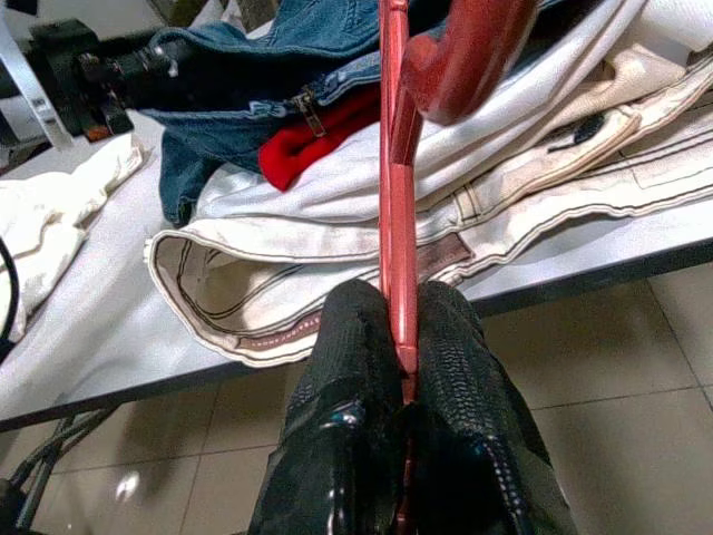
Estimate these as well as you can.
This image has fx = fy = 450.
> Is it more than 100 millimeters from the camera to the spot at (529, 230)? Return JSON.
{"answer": true}
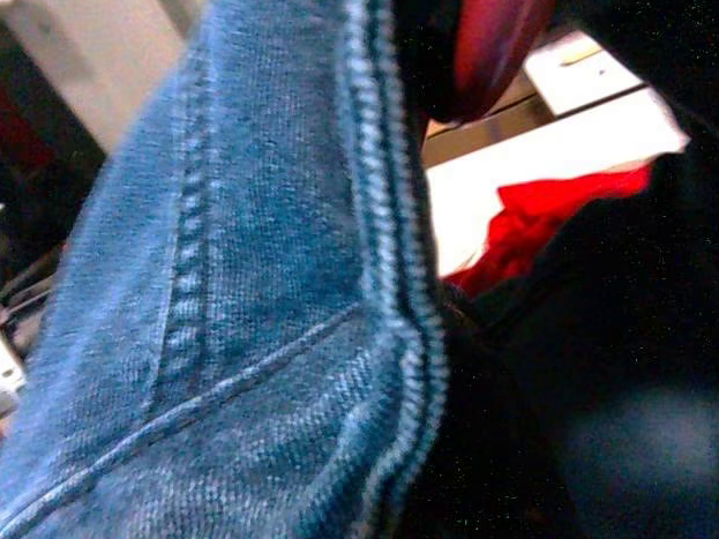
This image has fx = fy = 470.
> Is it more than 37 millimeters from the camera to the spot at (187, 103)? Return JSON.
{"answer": true}
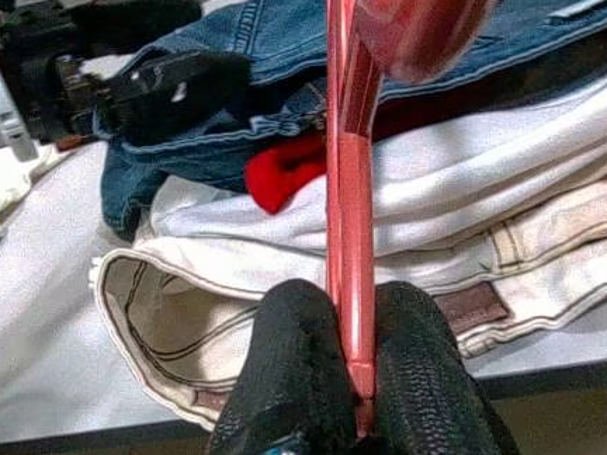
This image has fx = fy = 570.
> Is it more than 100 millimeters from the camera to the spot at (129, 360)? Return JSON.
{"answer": true}
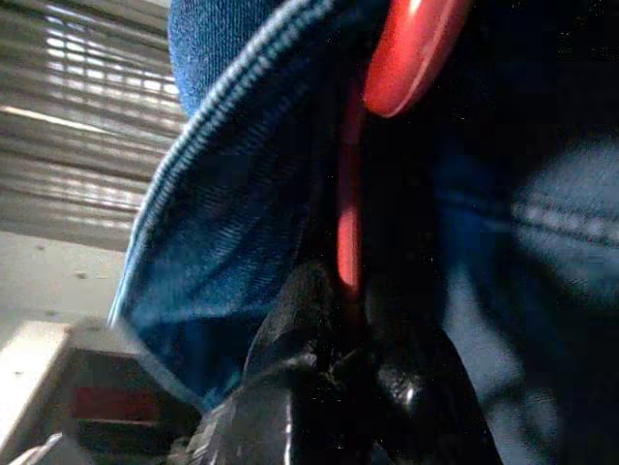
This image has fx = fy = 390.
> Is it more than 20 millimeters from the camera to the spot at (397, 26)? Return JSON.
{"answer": true}
